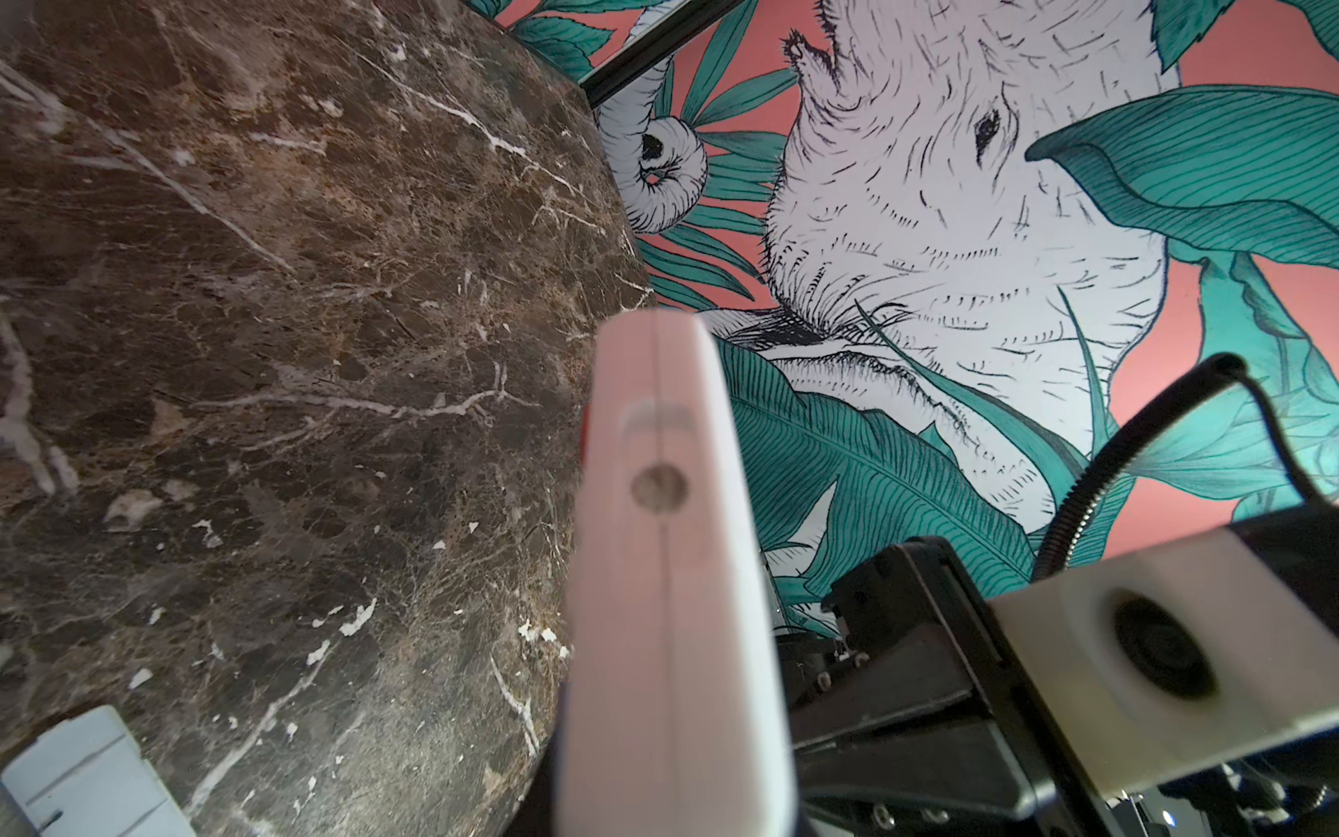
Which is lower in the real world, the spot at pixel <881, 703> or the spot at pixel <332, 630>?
The spot at pixel <332, 630>
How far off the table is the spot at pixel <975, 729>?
26.1 cm
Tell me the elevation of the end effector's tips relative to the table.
20.9 cm
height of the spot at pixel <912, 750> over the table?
24.5 cm
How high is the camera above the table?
26.5 cm
